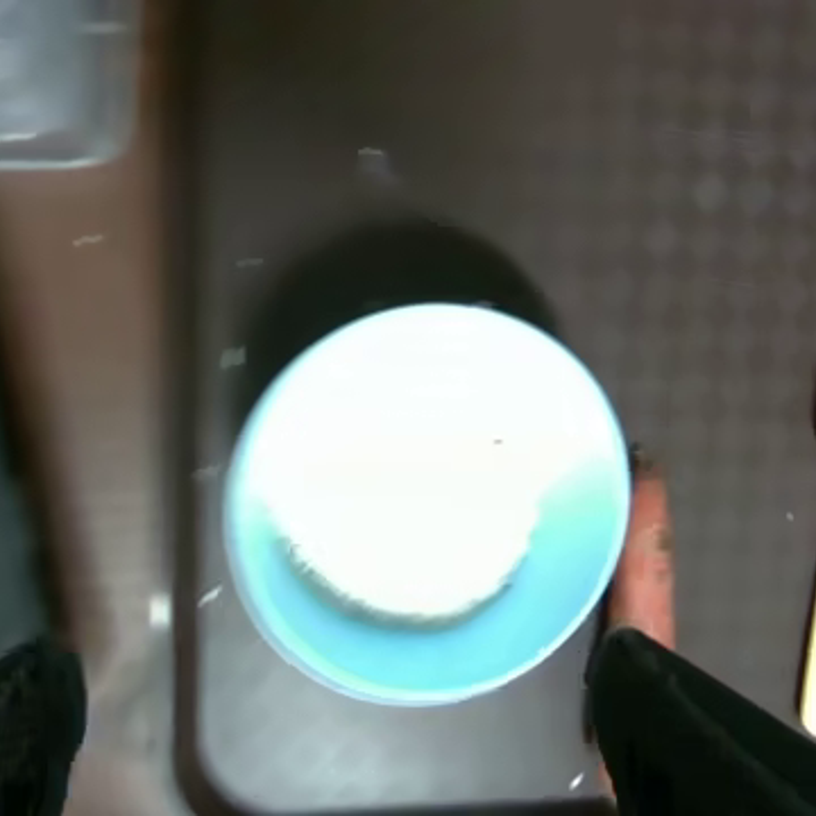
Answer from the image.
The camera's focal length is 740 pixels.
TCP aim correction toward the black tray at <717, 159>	Right 14.2 centimeters and up 3.6 centimeters.
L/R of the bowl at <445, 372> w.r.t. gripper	Right.
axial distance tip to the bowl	15.8 centimeters.
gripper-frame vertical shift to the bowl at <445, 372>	Down 2.6 centimeters.
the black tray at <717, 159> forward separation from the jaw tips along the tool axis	21.0 centimeters.
